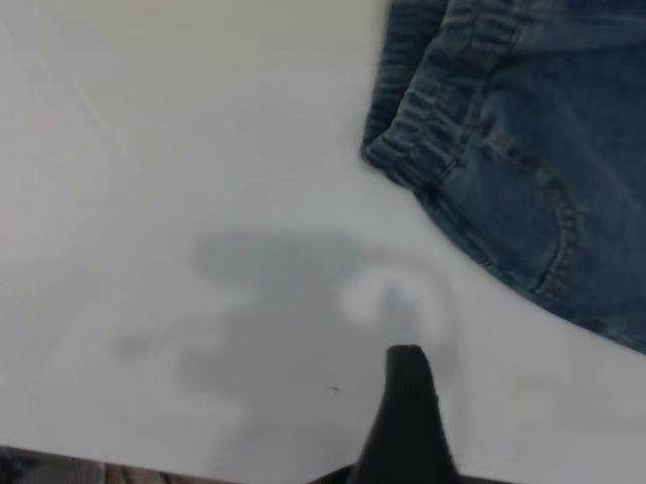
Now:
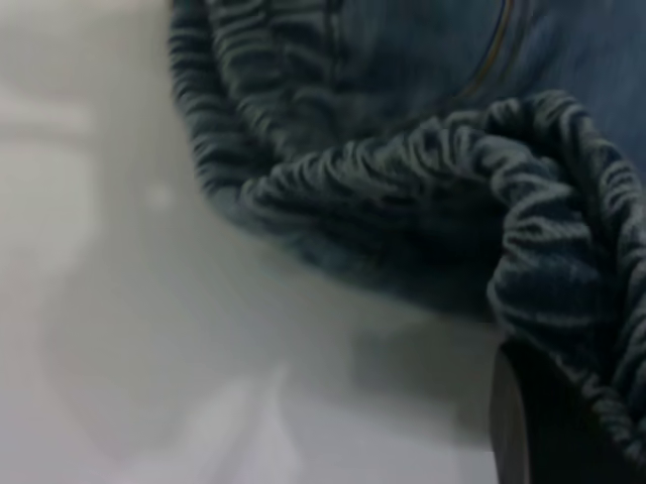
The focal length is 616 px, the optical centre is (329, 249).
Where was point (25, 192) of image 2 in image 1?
[329, 158]
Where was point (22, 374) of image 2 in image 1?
[342, 246]
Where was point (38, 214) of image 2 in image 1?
[336, 167]
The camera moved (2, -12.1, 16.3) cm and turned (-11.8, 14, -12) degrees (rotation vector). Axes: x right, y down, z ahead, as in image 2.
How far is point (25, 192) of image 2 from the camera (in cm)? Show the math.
In image 1: (329, 158)
Lens distortion: small
Corrected for the turn = (329, 158) rotated by (11.8, -14, 12) degrees = (207, 4)
Shift in y = 4 - 192 = -188 px
Pixels from centre = 4 - 249 = -245 px
Depth = (focal length * move down - pixels from centre * move ahead) / shift = (616 * (-12.1) - (-245) * 16.3) / (-188) = (-7453.6 - (-3993.5)) / (-188) = -3460.1 / (-188) = 18.4 cm
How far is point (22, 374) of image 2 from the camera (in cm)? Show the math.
In image 1: (342, 246)
Lens distortion: small
Corrected for the turn = (342, 246) rotated by (11.8, -14, 12) degrees = (202, 102)
Shift in y = 102 - 374 = -272 px
Pixels from centre = 102 - 249 = -147 px
Depth = (focal length * move down - pixels from centre * move ahead) / shift = (616 * (-12.1) - (-147) * 16.3) / (-272) = (-7453.6 - (-2396.1)) / (-272) = -5057.5 / (-272) = 18.6 cm
